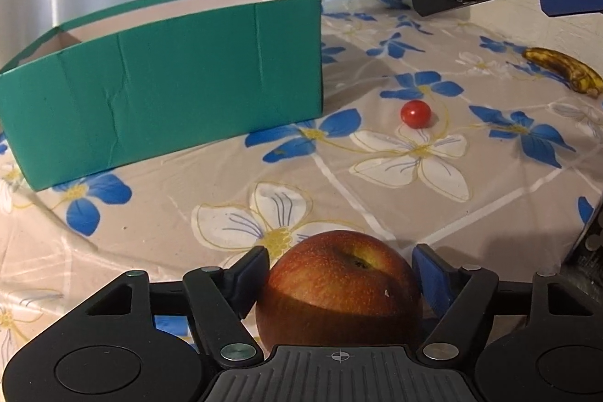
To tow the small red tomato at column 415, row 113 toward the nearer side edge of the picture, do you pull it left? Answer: no
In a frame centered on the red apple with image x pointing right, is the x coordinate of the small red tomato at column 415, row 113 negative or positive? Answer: positive
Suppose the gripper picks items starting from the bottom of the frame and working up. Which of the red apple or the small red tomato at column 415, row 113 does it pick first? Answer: the red apple
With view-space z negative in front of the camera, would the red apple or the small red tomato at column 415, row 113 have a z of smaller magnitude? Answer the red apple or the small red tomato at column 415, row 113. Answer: the red apple
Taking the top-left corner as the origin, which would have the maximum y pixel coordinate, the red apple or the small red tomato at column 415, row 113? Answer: the red apple
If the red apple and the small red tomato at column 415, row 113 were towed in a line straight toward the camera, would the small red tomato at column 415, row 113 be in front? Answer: no
